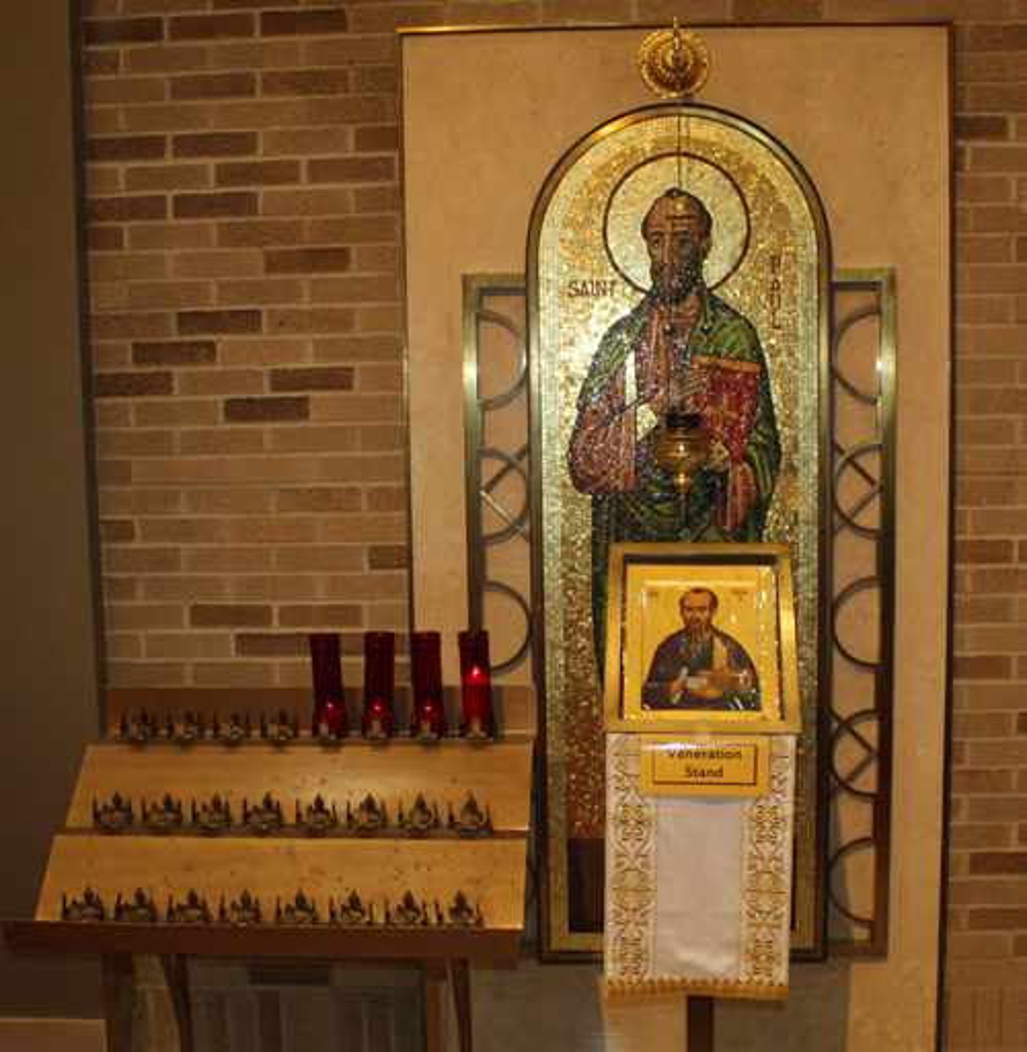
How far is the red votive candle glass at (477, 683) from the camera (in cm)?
187.3
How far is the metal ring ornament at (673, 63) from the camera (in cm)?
201.0
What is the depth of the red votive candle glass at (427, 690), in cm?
188.5
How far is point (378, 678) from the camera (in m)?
1.896
